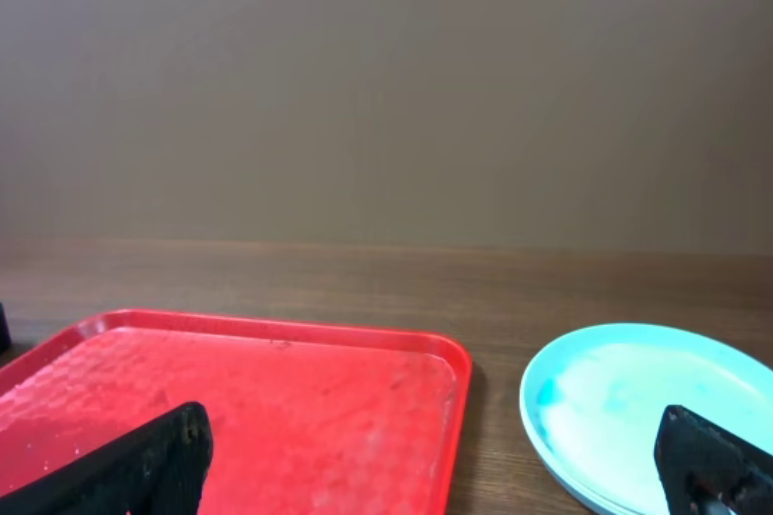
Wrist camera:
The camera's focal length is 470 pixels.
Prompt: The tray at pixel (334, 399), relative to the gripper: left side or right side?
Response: Looks like left.

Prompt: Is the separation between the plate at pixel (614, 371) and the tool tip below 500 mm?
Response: yes

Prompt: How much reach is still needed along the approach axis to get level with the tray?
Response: Looks like 218 mm.

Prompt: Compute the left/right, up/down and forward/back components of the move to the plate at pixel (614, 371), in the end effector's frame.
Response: It's 145 mm to the right, 170 mm down and 232 mm forward.

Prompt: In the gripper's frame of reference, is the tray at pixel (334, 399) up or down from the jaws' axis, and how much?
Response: In gripper coordinates, the vertical correction needed to align with the tray at pixel (334, 399) is 188 mm down.

